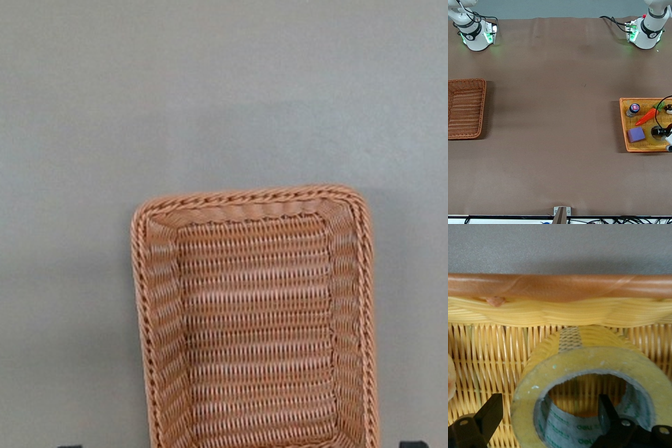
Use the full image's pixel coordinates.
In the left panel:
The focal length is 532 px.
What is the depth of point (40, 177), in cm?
59.1
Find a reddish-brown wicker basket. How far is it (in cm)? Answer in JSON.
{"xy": [254, 356], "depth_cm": 61.6}
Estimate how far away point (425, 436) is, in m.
0.64
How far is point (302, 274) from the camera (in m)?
0.60
